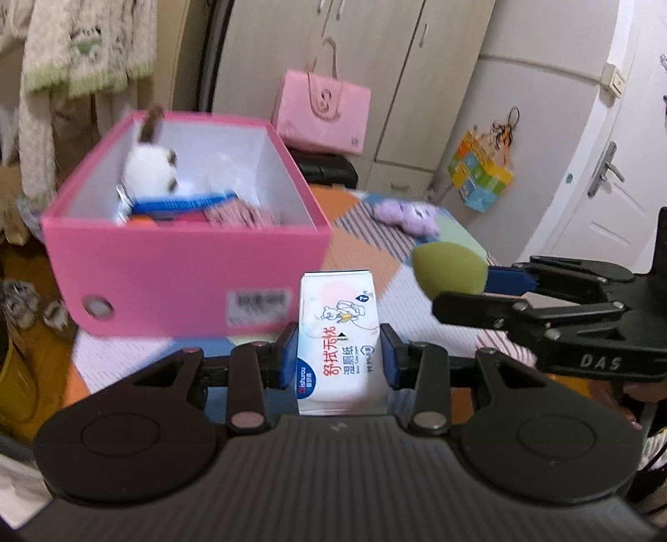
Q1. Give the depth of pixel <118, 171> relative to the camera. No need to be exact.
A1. About 30 cm.

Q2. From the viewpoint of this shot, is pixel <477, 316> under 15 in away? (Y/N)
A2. Y

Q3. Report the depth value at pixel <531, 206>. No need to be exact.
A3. Looks like 89 cm.

